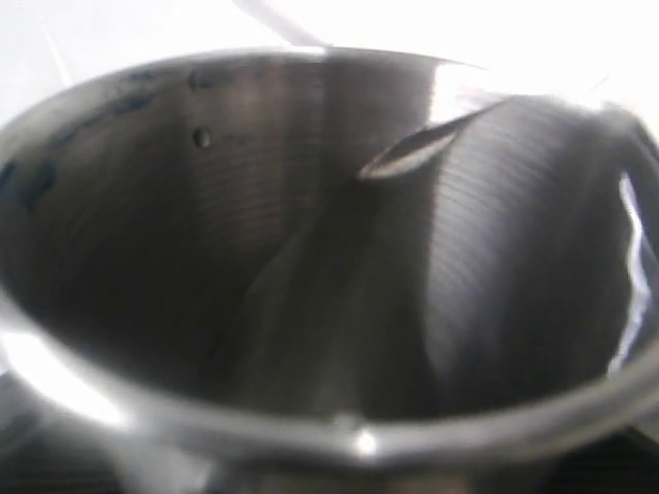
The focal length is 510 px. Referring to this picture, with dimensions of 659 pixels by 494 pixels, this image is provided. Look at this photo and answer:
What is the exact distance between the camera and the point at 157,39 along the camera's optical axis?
1.530ft

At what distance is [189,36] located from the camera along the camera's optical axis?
1.619 ft

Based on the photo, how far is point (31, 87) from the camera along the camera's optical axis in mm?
384

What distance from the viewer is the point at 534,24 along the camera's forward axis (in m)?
0.380

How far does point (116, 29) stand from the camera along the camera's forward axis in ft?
1.451

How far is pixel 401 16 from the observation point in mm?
533

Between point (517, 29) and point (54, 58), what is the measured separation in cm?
36.0

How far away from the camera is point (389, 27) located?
547mm

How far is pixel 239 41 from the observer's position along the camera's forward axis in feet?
1.761

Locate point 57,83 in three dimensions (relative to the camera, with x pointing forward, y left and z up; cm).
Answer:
(39.3, 20.8, 10.7)

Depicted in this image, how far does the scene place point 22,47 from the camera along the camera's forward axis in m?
0.393

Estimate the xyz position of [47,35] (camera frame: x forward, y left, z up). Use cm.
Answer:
(40.5, 22.2, 14.8)

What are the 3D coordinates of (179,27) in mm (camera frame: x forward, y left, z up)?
(490, 142, 188)
